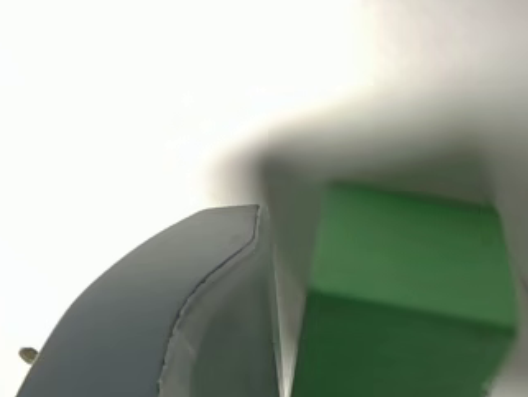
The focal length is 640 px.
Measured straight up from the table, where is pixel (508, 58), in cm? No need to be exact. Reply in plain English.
Its height is 0cm.
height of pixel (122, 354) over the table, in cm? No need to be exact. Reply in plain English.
It's 8cm up.
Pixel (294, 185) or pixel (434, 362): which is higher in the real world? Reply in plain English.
Pixel (434, 362) is higher.
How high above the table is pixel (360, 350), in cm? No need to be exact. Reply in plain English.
It's 4cm up.
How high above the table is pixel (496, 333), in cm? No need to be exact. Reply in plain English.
Its height is 4cm.
